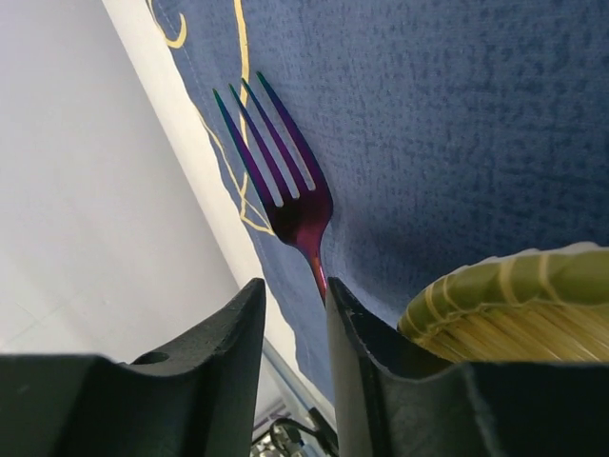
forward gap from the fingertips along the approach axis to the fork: 20 millimeters
